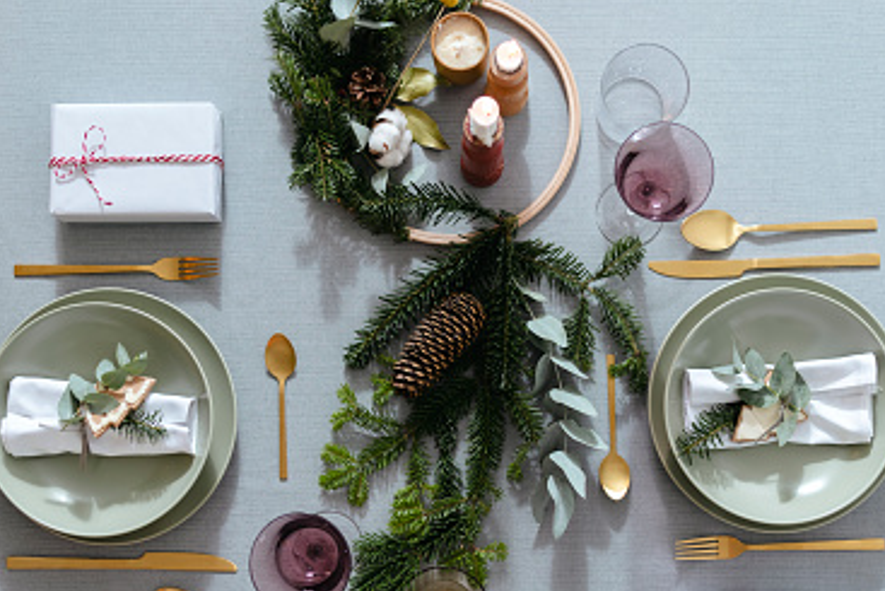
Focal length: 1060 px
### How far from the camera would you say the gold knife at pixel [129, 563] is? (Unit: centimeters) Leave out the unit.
109.9

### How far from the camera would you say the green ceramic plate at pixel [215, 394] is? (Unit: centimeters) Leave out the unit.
108.9

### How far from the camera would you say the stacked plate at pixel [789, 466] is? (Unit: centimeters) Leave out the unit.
106.9

